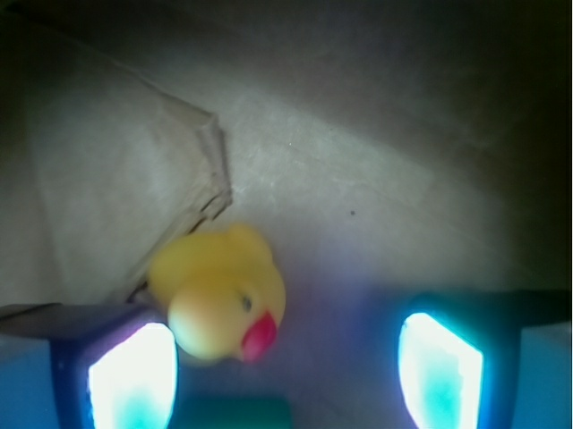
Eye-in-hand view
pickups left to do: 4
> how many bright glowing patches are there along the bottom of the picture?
there are two bright glowing patches.
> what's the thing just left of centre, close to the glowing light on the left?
that's a yellow rubber duck.
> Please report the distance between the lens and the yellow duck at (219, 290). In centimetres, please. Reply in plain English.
Depth: 7.4 cm.
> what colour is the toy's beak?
the beak is a pinkish red.
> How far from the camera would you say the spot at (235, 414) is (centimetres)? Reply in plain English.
Close to 8.1 cm.
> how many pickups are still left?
4 pickups
